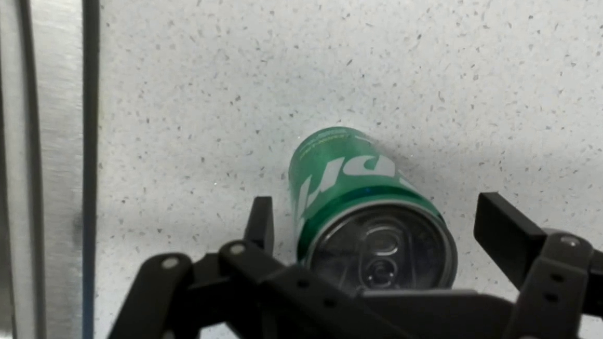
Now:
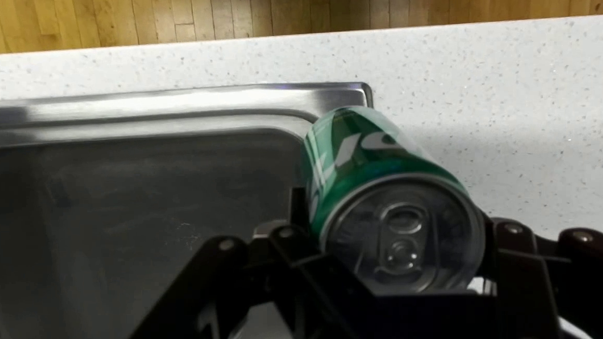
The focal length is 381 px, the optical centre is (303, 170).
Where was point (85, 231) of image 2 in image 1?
out of view
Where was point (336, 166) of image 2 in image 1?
moved
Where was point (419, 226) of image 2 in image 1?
moved
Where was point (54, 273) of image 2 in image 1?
out of view
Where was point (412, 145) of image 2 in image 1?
moved
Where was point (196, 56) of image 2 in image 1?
out of view
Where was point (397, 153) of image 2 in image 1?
moved
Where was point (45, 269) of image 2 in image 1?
out of view
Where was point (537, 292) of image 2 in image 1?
on the gripper
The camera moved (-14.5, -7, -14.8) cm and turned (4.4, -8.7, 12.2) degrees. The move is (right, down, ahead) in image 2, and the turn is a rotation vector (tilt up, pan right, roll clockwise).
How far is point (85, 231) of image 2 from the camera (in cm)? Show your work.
In image 1: out of view, so can't triangulate
Estimated depth ≈ 49.8 cm
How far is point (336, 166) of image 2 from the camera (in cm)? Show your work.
In image 1: it moved, so can't triangulate
Estimated depth ≈ 14.0 cm
